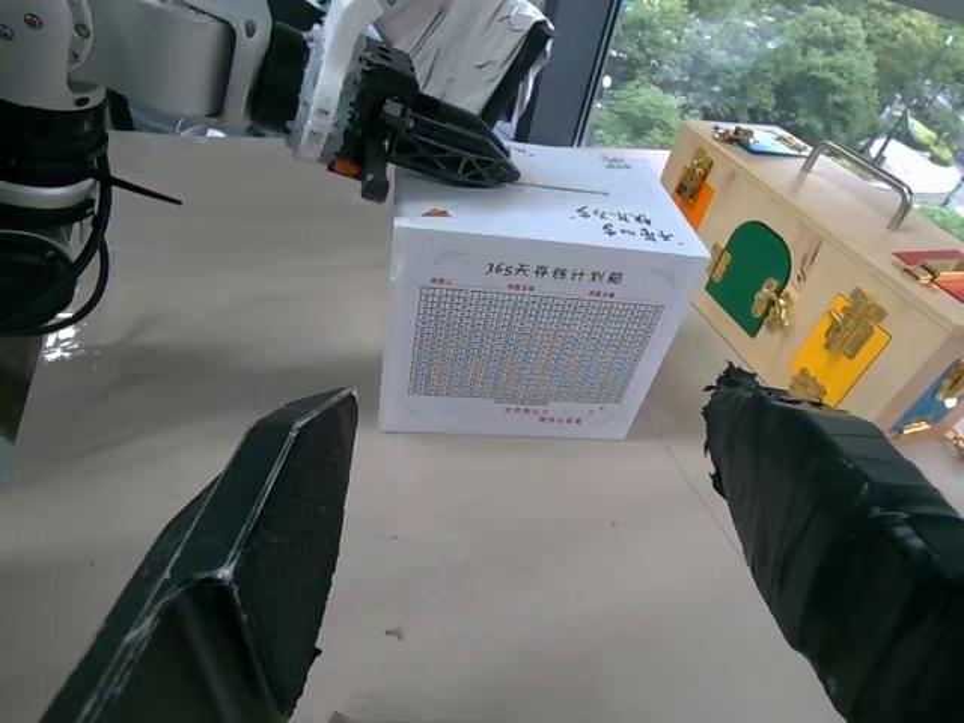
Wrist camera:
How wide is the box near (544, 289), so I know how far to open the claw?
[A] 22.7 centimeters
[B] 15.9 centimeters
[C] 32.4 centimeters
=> B
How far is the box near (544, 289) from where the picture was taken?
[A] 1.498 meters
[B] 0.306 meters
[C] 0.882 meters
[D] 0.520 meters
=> B
